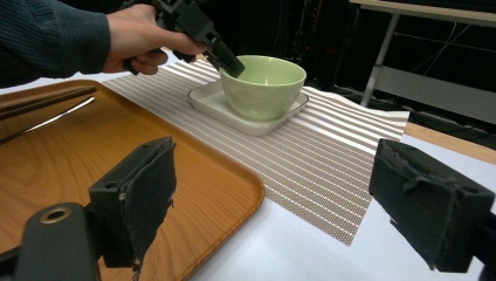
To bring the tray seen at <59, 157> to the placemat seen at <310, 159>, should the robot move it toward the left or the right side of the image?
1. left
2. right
2
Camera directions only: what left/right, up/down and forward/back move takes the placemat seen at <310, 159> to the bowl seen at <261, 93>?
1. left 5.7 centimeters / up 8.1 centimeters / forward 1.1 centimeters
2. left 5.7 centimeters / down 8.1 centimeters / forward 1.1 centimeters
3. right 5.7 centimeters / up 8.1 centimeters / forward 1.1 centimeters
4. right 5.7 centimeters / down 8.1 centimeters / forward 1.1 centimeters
1
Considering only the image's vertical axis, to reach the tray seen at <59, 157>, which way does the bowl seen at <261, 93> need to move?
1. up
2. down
2
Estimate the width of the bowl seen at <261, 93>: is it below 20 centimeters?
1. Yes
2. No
1
